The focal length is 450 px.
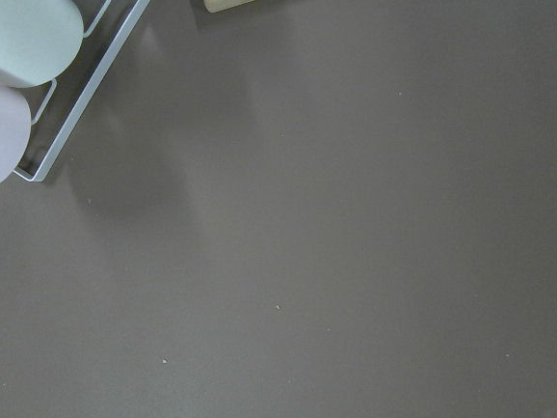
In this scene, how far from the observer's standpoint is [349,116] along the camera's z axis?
36.7cm

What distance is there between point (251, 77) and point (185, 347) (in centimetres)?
23.4

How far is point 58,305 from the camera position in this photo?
0.390 m

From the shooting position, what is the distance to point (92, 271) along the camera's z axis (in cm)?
38.7

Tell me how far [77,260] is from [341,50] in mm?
286

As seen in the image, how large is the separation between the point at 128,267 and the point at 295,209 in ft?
0.499

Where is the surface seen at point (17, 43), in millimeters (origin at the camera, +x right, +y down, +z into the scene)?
(-157, -99, 267)

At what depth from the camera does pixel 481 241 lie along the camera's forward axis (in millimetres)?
361

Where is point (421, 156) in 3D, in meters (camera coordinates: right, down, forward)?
(0.115, -0.042, 0.363)

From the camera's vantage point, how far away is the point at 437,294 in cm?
36.5

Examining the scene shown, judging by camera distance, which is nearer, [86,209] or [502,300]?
[502,300]

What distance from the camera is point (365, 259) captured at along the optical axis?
1.209 feet

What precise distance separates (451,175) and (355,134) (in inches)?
3.28

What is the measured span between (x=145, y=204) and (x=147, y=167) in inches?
1.23

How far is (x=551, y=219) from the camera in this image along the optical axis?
357mm

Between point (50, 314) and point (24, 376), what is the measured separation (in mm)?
62

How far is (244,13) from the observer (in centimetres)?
37.2

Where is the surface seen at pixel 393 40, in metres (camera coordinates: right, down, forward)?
(0.093, -0.136, 0.363)

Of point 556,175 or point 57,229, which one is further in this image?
point 57,229

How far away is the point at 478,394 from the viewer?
36.4 cm
